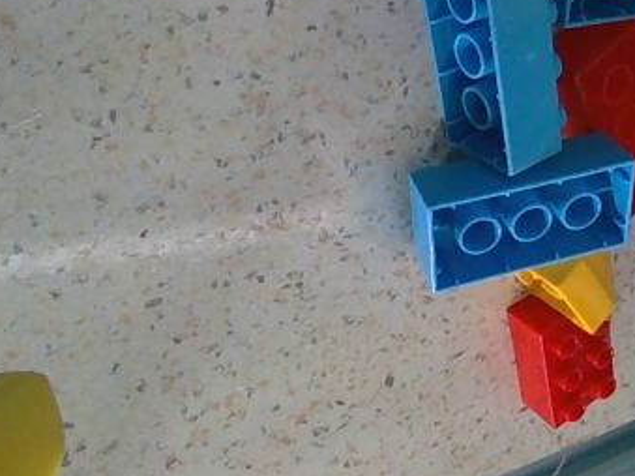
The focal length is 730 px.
Question: Would you say the red lego at <564, 362> is wider than 8.2 centimetres? Answer yes or no.
Answer: No

Question: Give the depth of the red lego at <564, 362> relative to the camera. (Unit: centimeters) A rough figure will do. Reply in plain English.
Answer: About 26 centimetres.

